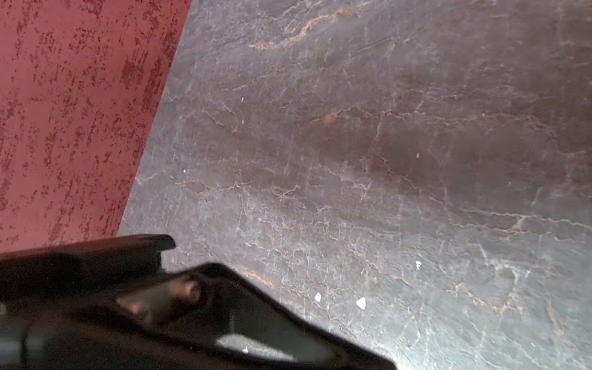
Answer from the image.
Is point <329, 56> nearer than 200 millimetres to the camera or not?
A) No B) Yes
A)
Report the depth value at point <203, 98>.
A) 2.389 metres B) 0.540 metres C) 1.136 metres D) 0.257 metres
B)
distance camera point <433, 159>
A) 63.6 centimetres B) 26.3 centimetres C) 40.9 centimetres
B)
